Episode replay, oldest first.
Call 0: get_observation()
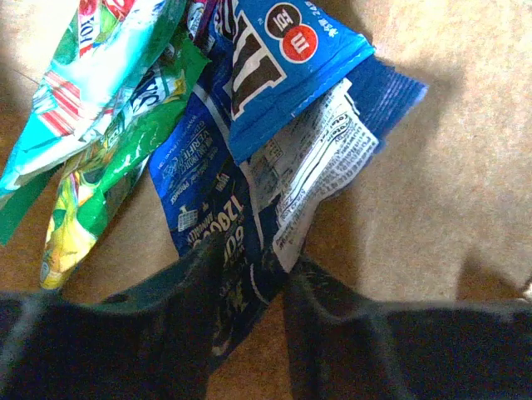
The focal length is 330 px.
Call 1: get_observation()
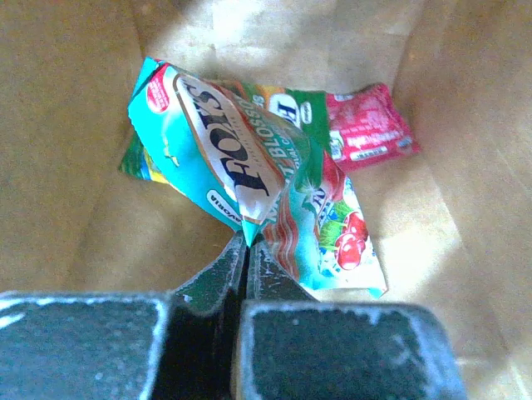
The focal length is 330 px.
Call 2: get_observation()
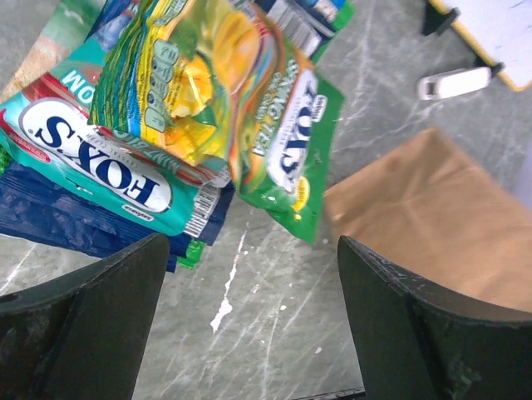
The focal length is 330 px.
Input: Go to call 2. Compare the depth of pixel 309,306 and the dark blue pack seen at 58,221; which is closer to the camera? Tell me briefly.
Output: It looks like the dark blue pack seen at 58,221 is nearer.
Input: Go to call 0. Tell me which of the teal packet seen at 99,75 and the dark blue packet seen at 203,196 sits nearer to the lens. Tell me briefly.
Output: The teal packet.
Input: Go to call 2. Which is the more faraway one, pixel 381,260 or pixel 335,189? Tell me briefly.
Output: That's pixel 335,189.
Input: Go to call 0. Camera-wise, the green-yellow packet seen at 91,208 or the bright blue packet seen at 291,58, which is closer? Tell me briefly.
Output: The bright blue packet sits closer.
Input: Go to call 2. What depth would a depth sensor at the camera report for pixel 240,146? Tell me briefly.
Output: It's roughly 0.183m from the lens.
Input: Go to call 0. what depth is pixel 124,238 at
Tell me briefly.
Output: Estimated at 0.222m.
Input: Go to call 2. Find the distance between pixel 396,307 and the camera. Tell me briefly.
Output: Estimated at 0.087m.
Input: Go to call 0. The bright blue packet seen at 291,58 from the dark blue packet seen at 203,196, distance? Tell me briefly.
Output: Estimated: 0.084m.
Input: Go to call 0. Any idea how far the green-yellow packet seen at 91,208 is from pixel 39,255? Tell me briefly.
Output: Roughly 0.077m.
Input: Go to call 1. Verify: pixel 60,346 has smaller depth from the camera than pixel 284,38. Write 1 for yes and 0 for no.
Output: 1
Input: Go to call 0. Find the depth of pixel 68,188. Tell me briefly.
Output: 0.177m, roughly.
